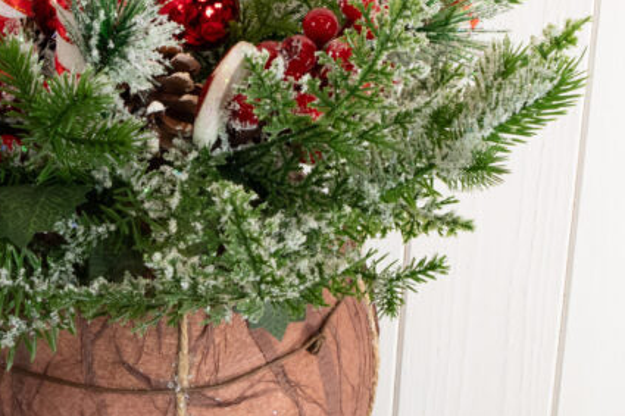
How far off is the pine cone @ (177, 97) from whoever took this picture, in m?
0.59 metres
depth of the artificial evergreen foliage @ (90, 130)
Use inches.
21 inches
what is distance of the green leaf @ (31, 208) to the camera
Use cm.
54 centimetres
